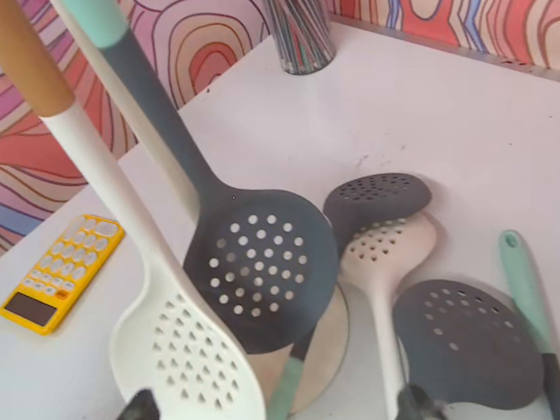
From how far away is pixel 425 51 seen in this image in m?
0.603

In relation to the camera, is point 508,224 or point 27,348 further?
point 27,348

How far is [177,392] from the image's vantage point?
0.303 m

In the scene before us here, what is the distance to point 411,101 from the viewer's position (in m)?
0.556

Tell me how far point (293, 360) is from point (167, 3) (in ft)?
1.728

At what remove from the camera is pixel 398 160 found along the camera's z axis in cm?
50.7

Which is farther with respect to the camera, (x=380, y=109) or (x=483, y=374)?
(x=380, y=109)

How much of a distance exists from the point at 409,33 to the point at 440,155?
258 millimetres

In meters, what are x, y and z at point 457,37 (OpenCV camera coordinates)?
(0.247, -0.226, 0.611)

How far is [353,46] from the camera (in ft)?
2.159

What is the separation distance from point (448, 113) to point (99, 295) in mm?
444

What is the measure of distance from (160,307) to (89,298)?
278 millimetres

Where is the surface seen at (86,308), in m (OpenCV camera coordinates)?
(-0.213, 0.098, 0.507)

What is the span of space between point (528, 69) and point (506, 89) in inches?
2.37

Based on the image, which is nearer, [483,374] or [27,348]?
[483,374]

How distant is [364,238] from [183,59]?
46.7 centimetres

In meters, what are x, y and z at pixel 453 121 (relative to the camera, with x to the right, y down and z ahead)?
(0.200, -0.098, 0.518)

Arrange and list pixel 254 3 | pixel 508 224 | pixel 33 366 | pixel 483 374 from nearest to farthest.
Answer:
pixel 483 374, pixel 508 224, pixel 33 366, pixel 254 3

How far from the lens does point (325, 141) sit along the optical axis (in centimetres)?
55.8

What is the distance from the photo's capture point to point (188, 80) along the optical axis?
743mm

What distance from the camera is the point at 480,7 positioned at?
0.557 m

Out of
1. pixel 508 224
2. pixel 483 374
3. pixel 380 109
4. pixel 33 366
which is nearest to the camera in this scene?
pixel 483 374

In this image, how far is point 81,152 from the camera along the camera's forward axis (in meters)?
0.189
